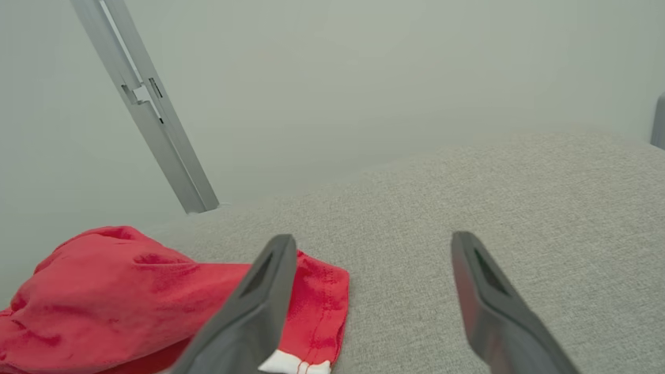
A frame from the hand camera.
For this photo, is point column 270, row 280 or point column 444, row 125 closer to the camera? point column 270, row 280
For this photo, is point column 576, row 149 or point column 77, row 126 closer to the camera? point column 576, row 149
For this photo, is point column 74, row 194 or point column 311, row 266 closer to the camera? point column 311, row 266
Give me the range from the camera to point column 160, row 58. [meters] approx. 0.702 metres
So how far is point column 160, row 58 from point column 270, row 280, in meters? approx. 0.715 metres
